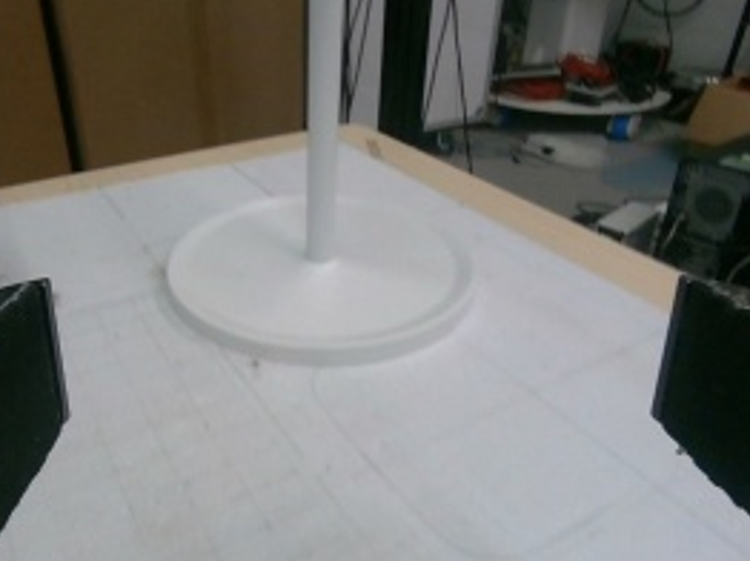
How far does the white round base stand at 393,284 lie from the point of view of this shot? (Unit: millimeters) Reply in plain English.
Approximately 397mm.
